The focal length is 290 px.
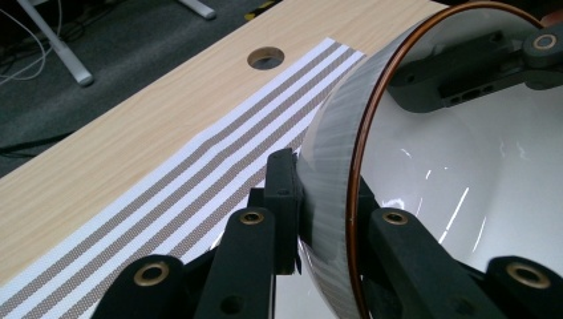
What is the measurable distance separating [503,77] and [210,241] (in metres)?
0.226

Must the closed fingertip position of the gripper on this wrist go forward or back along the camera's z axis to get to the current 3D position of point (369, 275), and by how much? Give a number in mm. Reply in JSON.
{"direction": "back", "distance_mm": 42}

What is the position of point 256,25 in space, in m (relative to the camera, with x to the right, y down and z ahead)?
(-0.037, -0.202, 0.434)

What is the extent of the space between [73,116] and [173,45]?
0.617 metres

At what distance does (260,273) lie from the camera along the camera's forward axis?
0.180 feet

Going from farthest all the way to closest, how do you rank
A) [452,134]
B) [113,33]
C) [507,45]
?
[113,33] → [452,134] → [507,45]

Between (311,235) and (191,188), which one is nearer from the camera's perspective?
(311,235)

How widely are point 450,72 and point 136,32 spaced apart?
1972 millimetres

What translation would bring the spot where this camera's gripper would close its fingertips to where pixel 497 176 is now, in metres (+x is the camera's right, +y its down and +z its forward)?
(0.102, 0.001, 0.034)

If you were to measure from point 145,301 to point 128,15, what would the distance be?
86.91 inches

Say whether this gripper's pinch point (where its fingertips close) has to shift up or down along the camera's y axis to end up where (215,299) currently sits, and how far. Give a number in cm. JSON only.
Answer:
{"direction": "down", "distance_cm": 1.7}

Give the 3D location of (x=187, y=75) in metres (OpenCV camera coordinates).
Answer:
(-0.124, -0.112, 0.380)

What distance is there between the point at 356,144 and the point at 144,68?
5.422ft

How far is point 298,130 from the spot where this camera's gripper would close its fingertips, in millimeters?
198

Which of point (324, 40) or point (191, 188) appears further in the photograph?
point (324, 40)

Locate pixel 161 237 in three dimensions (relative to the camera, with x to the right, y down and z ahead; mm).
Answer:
(-105, 68, 252)

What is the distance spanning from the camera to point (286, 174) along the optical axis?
9.1 cm

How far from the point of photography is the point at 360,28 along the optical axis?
407 millimetres

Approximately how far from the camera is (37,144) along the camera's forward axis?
1.230m

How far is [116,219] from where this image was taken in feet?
0.870

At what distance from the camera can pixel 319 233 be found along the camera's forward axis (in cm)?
7.8

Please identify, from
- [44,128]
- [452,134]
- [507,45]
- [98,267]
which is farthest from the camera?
[44,128]

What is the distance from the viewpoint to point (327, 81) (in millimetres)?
348

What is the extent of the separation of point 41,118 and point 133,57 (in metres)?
0.524

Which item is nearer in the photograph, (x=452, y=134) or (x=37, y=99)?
(x=452, y=134)

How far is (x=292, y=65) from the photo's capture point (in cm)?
37.0

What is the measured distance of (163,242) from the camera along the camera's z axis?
249 mm
